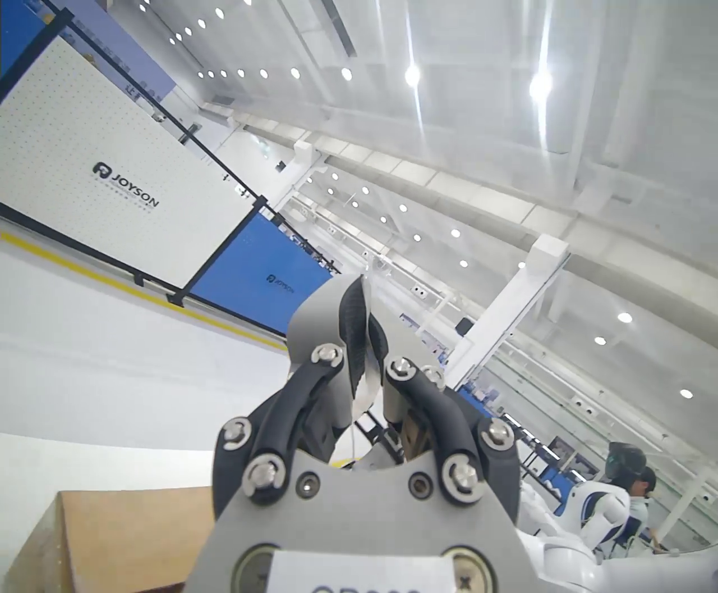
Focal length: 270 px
point (x=236, y=269)/point (x=84, y=290) closer to camera:
Point (x=84, y=290).
depth at point (x=157, y=296):
204 centimeters.
point (x=127, y=337) vs point (x=372, y=246) farther:
Point (x=372, y=246).
